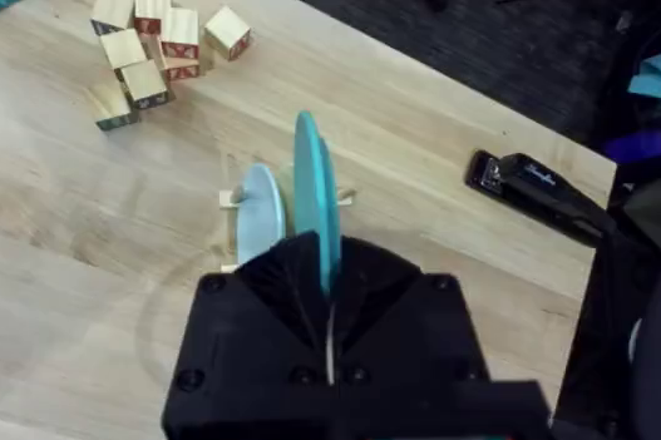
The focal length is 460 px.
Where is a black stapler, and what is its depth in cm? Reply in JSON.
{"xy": [511, 178], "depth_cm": 45.9}
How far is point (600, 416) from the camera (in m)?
1.566
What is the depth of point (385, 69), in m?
0.489
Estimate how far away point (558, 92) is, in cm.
174.9
